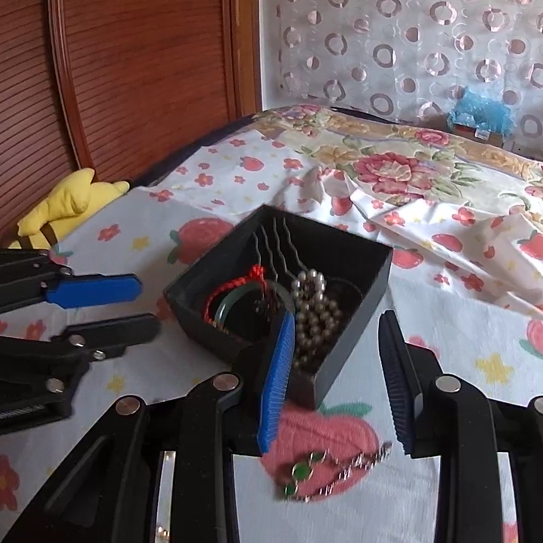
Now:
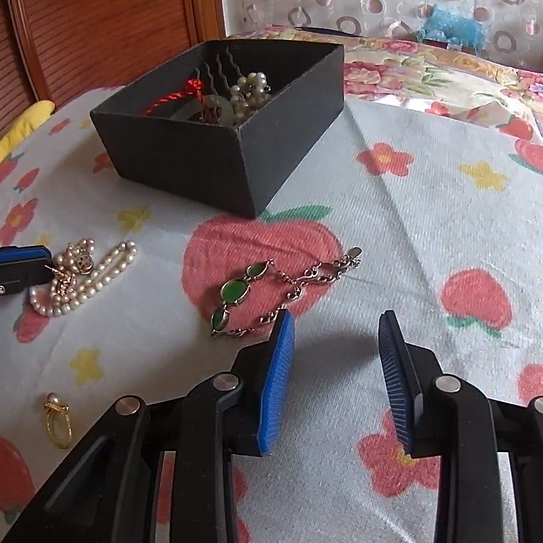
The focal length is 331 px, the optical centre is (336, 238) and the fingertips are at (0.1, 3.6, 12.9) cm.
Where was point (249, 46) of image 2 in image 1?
[305, 224]
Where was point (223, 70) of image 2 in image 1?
[282, 247]
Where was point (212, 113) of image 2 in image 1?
[273, 297]
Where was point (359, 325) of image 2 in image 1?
[386, 498]
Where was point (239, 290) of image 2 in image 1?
[306, 472]
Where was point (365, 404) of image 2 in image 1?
out of view
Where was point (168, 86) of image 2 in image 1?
[230, 261]
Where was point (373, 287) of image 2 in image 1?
[397, 471]
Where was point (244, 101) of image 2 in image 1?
[305, 302]
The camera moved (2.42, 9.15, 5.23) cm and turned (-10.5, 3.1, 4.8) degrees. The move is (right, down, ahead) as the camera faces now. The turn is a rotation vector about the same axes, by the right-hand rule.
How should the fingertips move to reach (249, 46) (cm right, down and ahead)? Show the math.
Match in image 1: (305, 224)
Lens distortion: too large to triangulate
Depth by eye ≈ 22.0 cm
Right of the camera ≈ -6.9 cm
Down from the camera ≈ -15.0 cm
Offset = (right, down, depth) - fingertips = (-6.9, -15.0, 22.0) - (0.1, 3.6, 12.9) = (-7.0, -18.6, 9.1) cm
Between the fingers? no
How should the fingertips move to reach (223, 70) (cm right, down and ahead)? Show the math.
Match in image 1: (282, 247)
Lens distortion: too large to triangulate
Depth by eye ≈ 22.1 cm
Right of the camera ≈ -8.7 cm
Down from the camera ≈ -13.0 cm
Offset = (right, down, depth) - fingertips = (-8.7, -13.0, 22.1) - (0.1, 3.6, 12.9) = (-8.8, -16.6, 9.2) cm
Between the fingers? no
